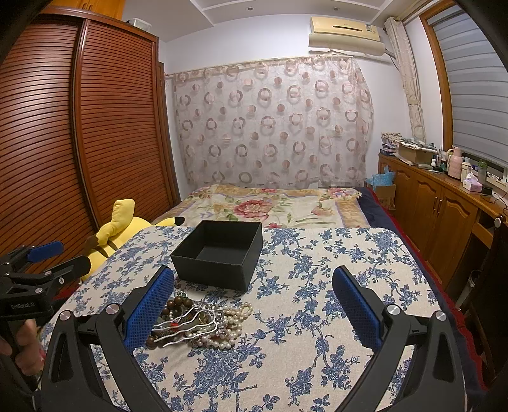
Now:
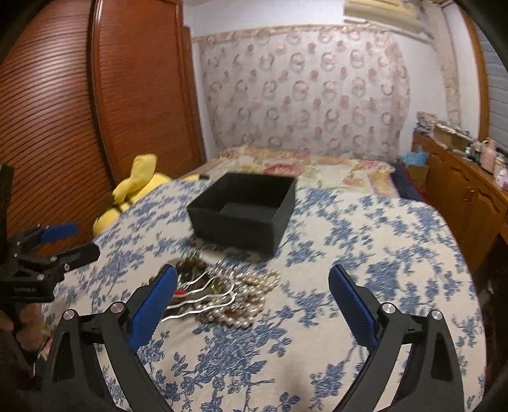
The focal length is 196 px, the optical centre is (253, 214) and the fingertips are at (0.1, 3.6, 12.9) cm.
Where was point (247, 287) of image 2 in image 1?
[226, 317]
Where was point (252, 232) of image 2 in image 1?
[226, 273]
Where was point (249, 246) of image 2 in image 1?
[224, 284]
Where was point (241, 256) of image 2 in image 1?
[219, 293]
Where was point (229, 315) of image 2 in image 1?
[214, 340]
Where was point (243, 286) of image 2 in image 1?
[223, 316]
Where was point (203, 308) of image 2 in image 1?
[193, 335]
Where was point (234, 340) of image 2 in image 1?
[221, 358]
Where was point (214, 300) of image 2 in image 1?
[201, 329]
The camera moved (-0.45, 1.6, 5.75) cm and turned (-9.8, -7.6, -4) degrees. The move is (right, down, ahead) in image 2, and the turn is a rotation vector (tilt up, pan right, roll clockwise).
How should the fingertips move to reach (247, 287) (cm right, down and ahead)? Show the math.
Match in image 1: (226, 317)
Lens distortion: too large to triangulate
Depth by eye ~ 20.7 cm
Right of the camera ~ -0.7 cm
Down from the camera ~ 8.2 cm
Offset = (right, down, depth) - fingertips = (-0.7, 8.2, 20.7) - (0.1, 3.6, 12.9) = (-0.8, 4.6, 7.8) cm
If I closed now, would that point be between the fingertips? no
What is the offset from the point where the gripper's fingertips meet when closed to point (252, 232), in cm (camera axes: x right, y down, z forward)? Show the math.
Match in image 1: (226, 273)
Lens distortion: small
Corrected for the turn = (226, 273) rotated by (9.8, 7.6, 4) degrees = (250, 236)
Disparity in y = 236 - 232 = 4 px, too small to triangulate
Depth by eye ~ 23.8 cm
Right of the camera ~ 0.0 cm
Down from the camera ~ 2.3 cm
Offset = (right, down, depth) - fingertips = (0.0, 2.3, 23.8) - (0.1, 3.6, 12.9) = (-0.1, -1.3, 10.9) cm
If I closed now, would that point be between the fingertips? no
